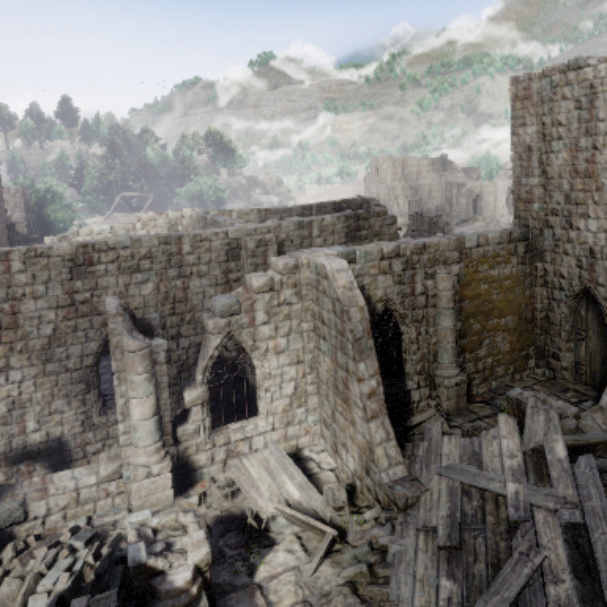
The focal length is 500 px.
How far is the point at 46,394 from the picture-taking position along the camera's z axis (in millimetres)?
17106

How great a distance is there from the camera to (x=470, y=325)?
18569mm

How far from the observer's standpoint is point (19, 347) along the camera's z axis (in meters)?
16.5

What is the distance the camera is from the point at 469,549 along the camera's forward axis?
11.1 meters

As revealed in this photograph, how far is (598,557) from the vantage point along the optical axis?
9.91 meters

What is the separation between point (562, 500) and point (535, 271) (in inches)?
415

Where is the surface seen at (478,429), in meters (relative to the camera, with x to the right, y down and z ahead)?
(5.49, 3.79, 16.06)

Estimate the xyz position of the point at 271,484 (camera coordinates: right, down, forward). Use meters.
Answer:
(-0.74, 4.57, 14.19)

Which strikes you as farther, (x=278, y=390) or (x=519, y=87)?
(x=519, y=87)

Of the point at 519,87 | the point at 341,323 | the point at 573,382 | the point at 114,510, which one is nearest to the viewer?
the point at 341,323

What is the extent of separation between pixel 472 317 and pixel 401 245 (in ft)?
14.0

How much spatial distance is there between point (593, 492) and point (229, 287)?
501 inches

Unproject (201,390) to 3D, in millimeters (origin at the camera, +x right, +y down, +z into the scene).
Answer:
(-2807, 2300, 15071)

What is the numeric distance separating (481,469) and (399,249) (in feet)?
23.4

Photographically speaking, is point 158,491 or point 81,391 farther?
point 81,391

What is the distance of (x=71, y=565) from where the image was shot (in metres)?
12.4

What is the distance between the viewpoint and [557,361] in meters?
19.7

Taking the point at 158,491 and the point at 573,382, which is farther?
the point at 573,382

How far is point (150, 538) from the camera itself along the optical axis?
10.7 meters

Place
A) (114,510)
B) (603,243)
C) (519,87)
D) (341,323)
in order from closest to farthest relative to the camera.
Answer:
(341,323) < (114,510) < (603,243) < (519,87)

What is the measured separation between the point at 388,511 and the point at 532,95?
49.3ft

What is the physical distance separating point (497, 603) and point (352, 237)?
13524mm

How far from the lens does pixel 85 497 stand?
1457 cm
